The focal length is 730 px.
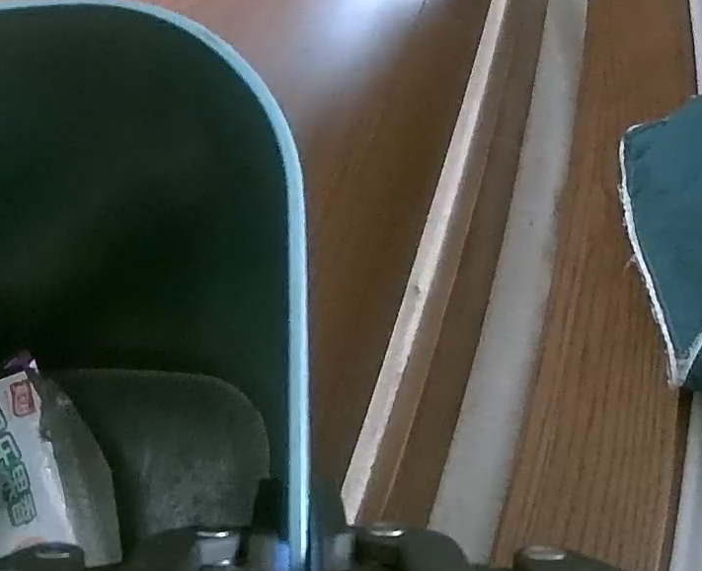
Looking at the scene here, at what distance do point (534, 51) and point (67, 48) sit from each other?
0.698 meters

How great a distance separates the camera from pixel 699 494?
299mm

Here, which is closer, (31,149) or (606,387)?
(31,149)

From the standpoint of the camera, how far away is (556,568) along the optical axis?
85 mm

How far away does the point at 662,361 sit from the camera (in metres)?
0.343

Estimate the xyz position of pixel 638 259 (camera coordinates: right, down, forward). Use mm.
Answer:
(150, -15, 363)

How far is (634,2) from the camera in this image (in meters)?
0.535

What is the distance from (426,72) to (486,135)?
99 mm

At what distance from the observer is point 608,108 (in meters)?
0.495

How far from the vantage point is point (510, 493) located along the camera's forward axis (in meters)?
0.384

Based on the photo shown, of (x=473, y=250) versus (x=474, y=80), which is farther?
(x=474, y=80)

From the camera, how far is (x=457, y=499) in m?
0.488

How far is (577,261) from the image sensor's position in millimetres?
443

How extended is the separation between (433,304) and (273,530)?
48.7 cm

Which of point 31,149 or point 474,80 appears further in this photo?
point 474,80

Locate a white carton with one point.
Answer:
(13, 459)

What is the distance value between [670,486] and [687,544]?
0.028 metres

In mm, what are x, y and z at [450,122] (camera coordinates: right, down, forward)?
(100, -162, 710)
